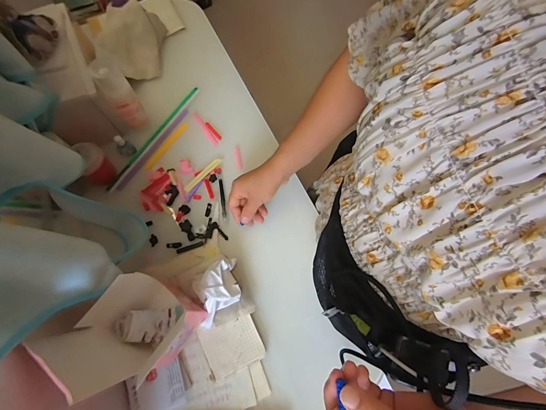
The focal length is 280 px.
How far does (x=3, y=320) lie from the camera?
23.2cm

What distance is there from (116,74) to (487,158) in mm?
531

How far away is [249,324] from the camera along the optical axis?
45.3 centimetres

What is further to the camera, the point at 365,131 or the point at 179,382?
the point at 179,382

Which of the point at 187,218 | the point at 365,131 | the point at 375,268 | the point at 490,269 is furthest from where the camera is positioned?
the point at 187,218

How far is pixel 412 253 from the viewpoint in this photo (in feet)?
0.671

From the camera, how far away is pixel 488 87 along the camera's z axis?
0.161 meters

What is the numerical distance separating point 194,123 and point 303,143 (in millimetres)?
278

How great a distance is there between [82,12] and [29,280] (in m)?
1.269

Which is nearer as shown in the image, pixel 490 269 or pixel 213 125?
pixel 490 269

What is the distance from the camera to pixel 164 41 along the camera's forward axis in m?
0.651

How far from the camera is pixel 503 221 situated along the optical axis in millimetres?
165

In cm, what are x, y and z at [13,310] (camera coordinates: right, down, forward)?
(-22.4, 9.1, 24.3)

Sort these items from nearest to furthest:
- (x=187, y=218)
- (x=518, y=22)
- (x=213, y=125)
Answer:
(x=518, y=22)
(x=187, y=218)
(x=213, y=125)

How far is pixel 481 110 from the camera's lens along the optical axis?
16.6cm

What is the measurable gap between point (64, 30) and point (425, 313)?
2.333 ft

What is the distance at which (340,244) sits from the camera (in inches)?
13.23

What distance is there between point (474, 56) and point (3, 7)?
635 mm

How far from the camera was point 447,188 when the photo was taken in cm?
18.4

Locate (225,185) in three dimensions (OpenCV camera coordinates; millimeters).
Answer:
(-93, -39, 547)

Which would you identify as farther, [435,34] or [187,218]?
[187,218]

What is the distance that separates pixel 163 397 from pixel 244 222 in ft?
0.934

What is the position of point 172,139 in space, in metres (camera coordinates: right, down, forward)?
(-0.204, -0.133, 0.573)
